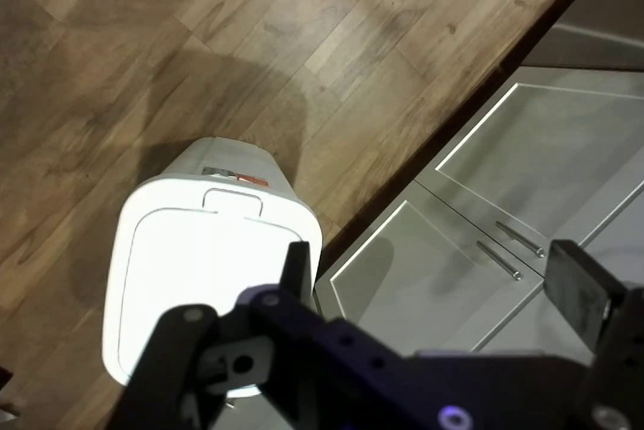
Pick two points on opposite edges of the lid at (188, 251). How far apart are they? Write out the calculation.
Real size ≈ 31.7 cm
Edges: (106, 300), (282, 196)
Size in pixels = sqrt((282 - 106)^2 + (300 - 196)^2) = 204 px
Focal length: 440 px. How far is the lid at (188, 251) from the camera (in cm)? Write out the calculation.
Distance = focal length * real size / size in pixels = 440 * 31.7 / 204 = 68.4 cm
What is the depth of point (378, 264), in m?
1.071
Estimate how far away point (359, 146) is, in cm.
128.3
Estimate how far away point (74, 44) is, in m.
1.043
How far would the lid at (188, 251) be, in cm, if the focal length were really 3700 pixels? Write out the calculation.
Distance = focal length * real size / size in pixels = 3700 * 31.7 / 204 = 575.0 cm
